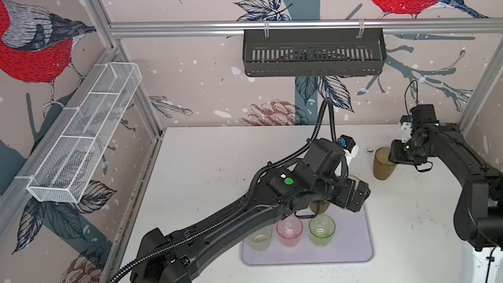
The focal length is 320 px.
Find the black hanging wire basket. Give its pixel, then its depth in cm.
(360, 52), 95.2 cm
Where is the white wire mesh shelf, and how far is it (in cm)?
(67, 167), 72.4 cm
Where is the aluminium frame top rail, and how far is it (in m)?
(118, 28), 0.935 m
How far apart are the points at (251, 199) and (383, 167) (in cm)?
62.6
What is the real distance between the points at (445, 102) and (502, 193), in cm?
66.6
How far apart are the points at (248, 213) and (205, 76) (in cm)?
73.3
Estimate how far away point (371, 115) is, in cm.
121.9
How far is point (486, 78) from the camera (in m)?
1.08
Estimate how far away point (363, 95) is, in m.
1.17
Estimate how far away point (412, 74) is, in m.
1.10
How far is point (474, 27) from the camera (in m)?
0.94
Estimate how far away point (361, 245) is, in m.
0.92
